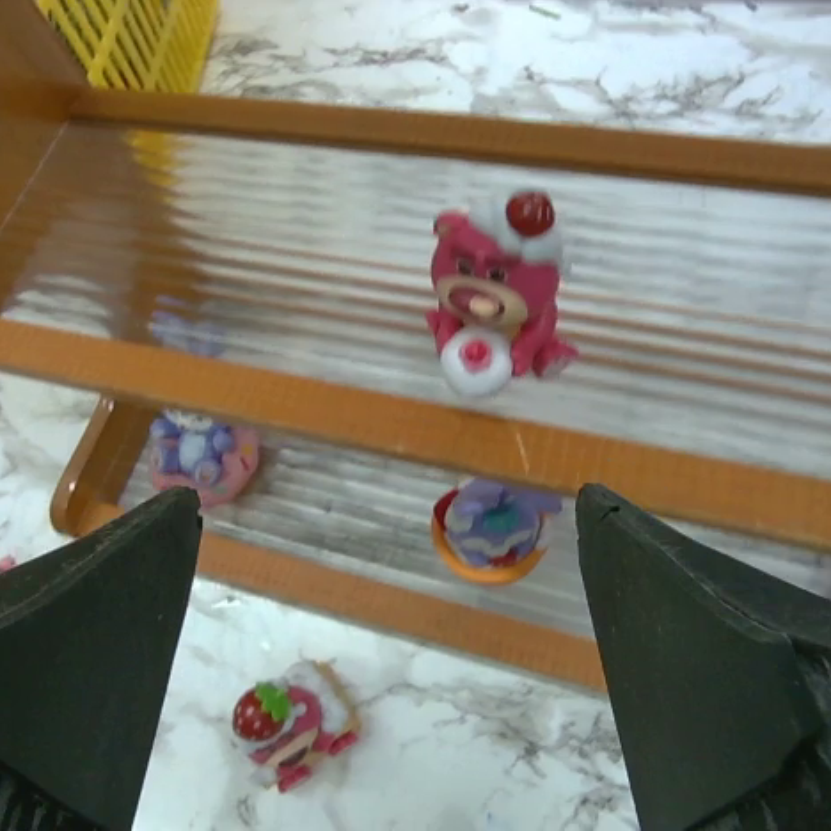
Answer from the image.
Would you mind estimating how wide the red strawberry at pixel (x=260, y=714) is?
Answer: 2.1 cm
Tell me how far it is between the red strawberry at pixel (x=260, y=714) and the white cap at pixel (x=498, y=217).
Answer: 21.4 cm
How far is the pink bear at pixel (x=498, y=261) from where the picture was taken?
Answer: 18.4 cm
